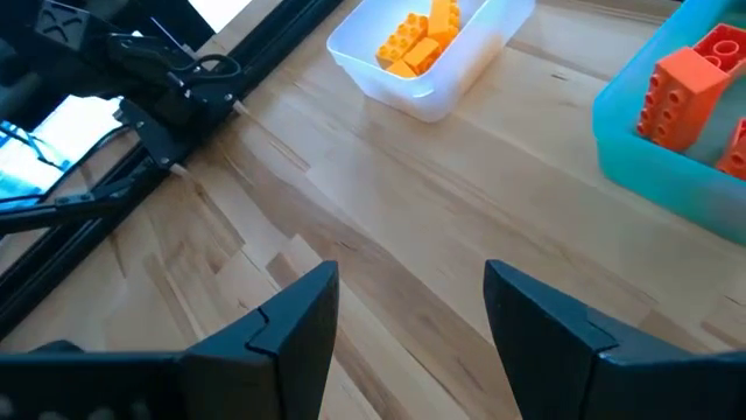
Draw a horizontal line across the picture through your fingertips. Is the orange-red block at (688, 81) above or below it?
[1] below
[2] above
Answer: [2]
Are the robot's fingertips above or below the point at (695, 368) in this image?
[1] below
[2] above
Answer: [2]
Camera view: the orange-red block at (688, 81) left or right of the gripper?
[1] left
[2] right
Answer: [2]
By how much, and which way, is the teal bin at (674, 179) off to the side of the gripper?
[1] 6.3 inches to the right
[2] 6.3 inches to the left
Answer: [1]
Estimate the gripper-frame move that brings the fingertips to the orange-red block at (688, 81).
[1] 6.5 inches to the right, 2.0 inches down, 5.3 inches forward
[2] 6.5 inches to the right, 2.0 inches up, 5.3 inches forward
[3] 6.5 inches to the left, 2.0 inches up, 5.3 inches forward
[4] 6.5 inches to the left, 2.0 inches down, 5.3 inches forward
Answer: [2]
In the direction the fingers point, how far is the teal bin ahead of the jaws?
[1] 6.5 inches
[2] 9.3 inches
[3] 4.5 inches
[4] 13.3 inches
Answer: [3]
